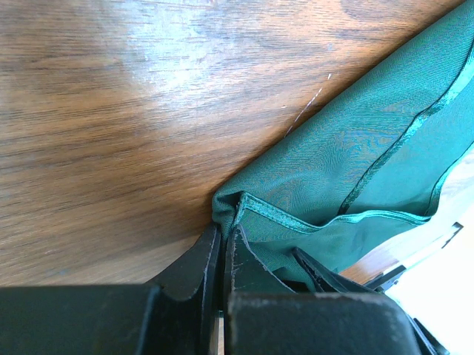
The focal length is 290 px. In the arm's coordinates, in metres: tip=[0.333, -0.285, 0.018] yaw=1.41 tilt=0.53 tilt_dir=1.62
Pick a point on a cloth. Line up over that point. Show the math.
Cloth: at (356, 177)
Spot straight below the gripper: (220, 220)
Gap right in the picture ≈ 0.098 m
Gap up in the picture ≈ -0.008 m (as if seen from straight overhead; perspective puts the point's pixel above the landing spot)
Picture right, in the arm's axes = (cos(yaw), sin(yaw)) = (cos(1.41), sin(1.41)) = (0.160, 0.987)
Picture up, in the arm's axes = (-sin(yaw), cos(yaw)) = (-0.987, 0.160)
Move = gap right * picture right + gap up * picture up = 0.098 * (0.160, 0.987) + (-0.008) * (-0.987, 0.160) = (0.024, 0.095) m
Target = tip + move = (0.333, -0.285) + (0.024, 0.095) = (0.357, -0.190) m
Distance to move = sqrt(0.024^2 + 0.095^2) = 0.098 m
Lined up before moving (within 0.02 m)? 0.098 >= 0.02, so no
